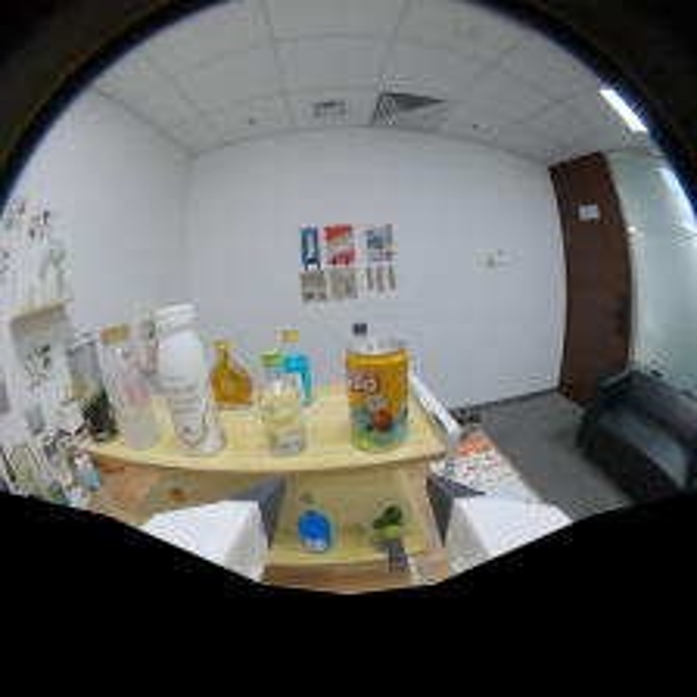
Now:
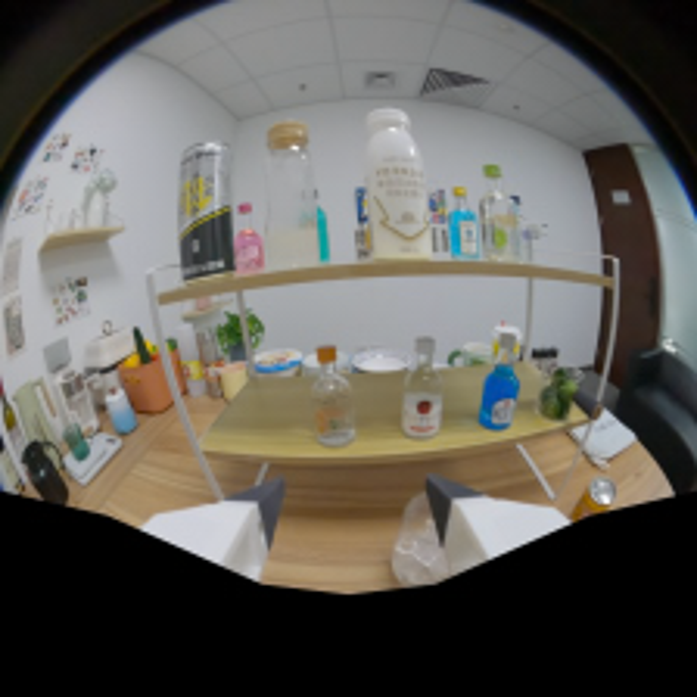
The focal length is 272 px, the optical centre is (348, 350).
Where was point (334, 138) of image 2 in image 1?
[282, 176]
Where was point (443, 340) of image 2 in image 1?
hidden
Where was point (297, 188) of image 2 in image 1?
[125, 394]
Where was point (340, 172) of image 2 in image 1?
[287, 213]
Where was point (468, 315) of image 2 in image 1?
[417, 352]
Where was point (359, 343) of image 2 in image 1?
hidden
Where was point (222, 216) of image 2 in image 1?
[98, 400]
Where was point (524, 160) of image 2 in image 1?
[481, 185]
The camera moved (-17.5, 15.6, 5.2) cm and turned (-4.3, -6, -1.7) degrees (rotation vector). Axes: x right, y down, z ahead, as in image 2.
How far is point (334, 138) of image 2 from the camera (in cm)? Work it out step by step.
Match in image 1: (282, 176)
Lens distortion: too large to triangulate
Estimated depth ≈ 161.5 cm
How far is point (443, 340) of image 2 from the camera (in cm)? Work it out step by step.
Match in image 1: hidden, so can't triangulate
Estimated depth ≈ 207.6 cm
